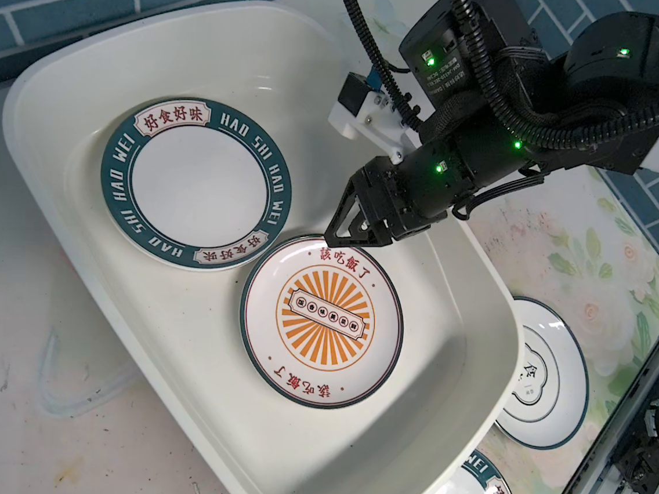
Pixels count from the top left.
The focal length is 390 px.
From the lens, the spot at column 557, row 95 is about 24.7 centimeters away.
Between the spot at column 489, row 311 and the spot at column 545, row 147, the more distant from the lens is the spot at column 489, row 311.
The camera is separated from the spot at column 24, row 171 by 31.3 centimeters.
The real-world distance between the spot at column 24, row 171 and the spot at column 557, row 95 is approximately 37.4 centimeters.
